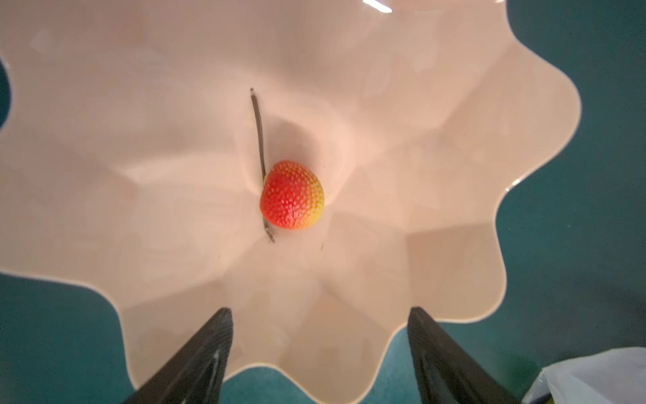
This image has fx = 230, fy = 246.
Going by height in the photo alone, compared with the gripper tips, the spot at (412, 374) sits lower.
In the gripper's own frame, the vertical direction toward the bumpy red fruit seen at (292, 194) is up.
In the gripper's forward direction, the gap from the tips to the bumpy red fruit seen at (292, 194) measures 0.061 m.
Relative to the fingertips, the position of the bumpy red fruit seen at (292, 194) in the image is higher.
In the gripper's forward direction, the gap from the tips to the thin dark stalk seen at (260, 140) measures 0.088 m.
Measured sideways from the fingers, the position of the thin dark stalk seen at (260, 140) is 0.038 m to the left.
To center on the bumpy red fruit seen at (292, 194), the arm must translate left.
